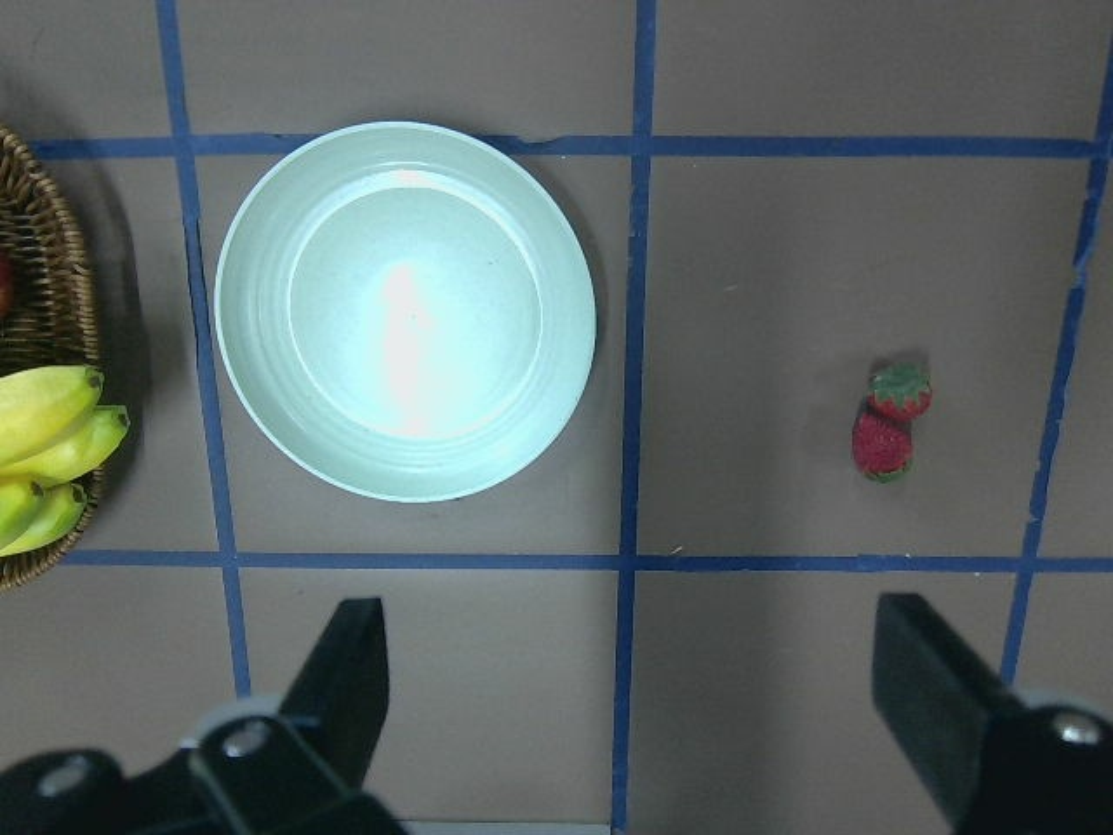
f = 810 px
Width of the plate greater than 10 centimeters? yes
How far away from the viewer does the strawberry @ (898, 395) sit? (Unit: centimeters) Depth: 43.1 centimeters.
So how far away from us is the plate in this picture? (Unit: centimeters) 43.8 centimeters or so.
